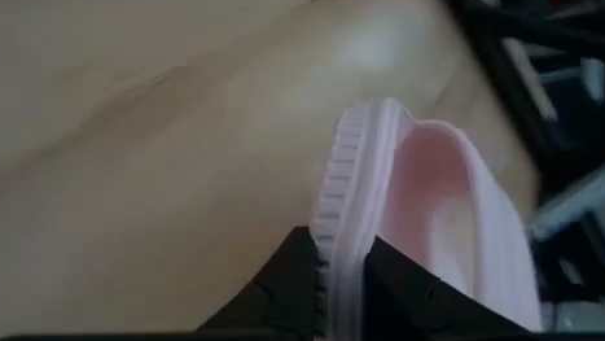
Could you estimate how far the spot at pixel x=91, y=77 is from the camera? about 19.0 centimetres
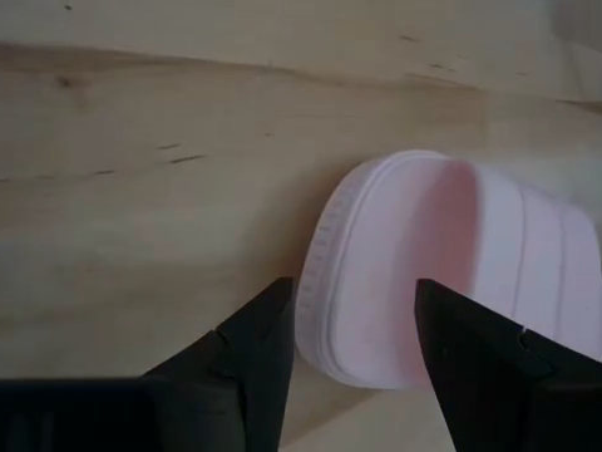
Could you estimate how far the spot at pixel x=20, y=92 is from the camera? about 10.9 centimetres
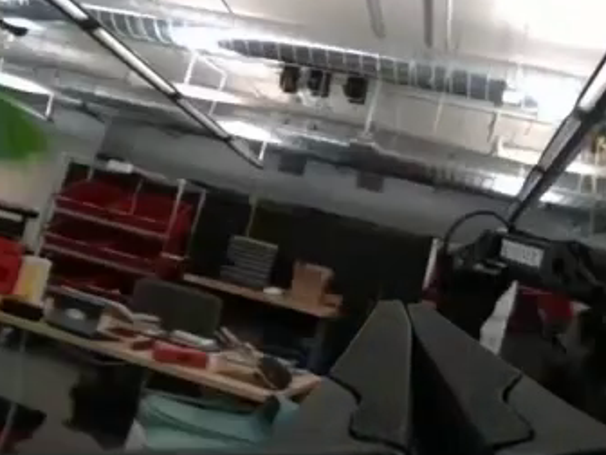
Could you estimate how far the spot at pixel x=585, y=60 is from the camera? about 359.0 centimetres
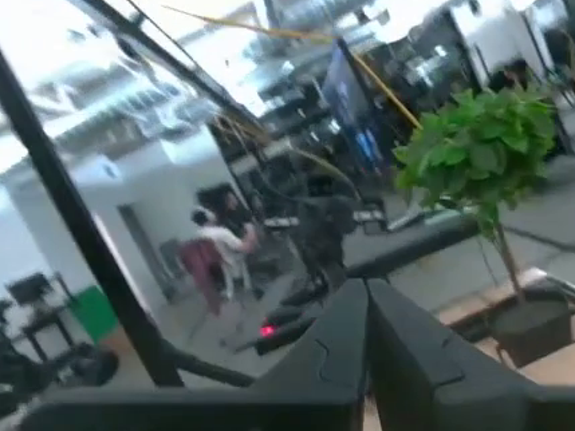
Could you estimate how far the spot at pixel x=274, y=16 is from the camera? about 455.4 centimetres
